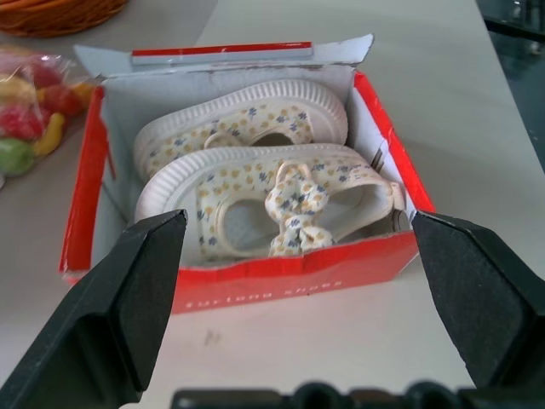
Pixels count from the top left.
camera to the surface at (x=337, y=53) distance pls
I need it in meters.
Roughly 0.258 meters.
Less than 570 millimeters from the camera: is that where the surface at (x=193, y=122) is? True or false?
True.
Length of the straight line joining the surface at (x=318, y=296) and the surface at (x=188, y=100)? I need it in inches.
Roughly 6.8 inches.
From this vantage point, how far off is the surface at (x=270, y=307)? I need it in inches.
Roughly 8.9 inches.
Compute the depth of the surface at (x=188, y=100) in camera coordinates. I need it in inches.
Roughly 9.9 inches.
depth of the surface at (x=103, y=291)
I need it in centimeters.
Roughly 6.2 centimeters.
